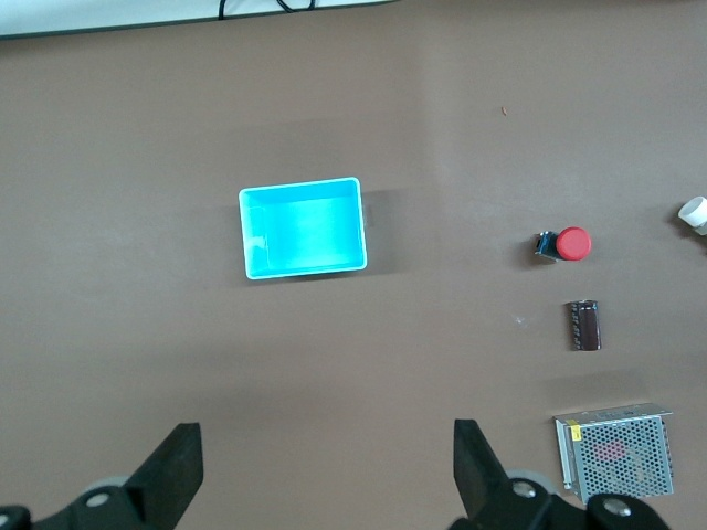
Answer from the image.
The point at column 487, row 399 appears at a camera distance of 0.563 m.
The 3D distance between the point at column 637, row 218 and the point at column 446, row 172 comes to 0.254 m.
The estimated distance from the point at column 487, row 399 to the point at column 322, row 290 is 0.262 m.
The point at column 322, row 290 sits 0.574 m from the camera.
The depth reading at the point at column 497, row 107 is 0.560 m.
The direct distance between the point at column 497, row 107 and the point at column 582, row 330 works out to 0.309 m.
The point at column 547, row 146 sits 0.557 m from the camera.
